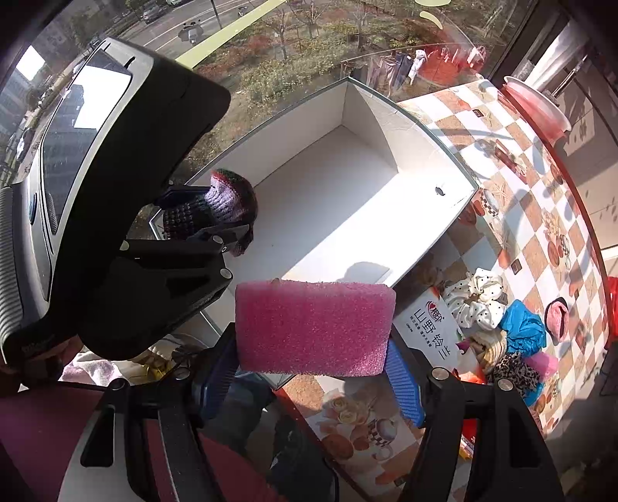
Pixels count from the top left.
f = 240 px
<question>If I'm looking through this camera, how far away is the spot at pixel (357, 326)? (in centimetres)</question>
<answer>9.9 cm</answer>
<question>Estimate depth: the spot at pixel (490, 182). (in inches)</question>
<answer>11.9 in</answer>
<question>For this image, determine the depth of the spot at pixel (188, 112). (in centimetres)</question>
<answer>3.9 cm</answer>
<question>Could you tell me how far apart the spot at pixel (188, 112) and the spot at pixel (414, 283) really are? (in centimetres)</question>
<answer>29.8 cm</answer>
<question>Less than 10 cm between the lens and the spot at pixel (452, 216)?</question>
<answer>nope</answer>
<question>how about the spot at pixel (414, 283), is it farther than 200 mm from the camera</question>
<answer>yep</answer>
